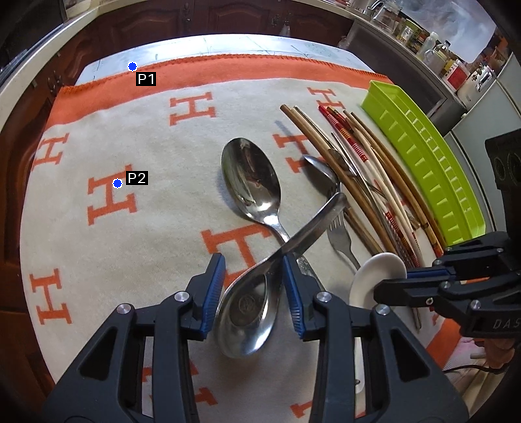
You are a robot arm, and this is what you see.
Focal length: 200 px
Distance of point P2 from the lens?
Point P2 sits about 5.1 in away.
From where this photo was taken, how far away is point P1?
The depth is 8.1 in.
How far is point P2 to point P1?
Straight line: 8.8 in.
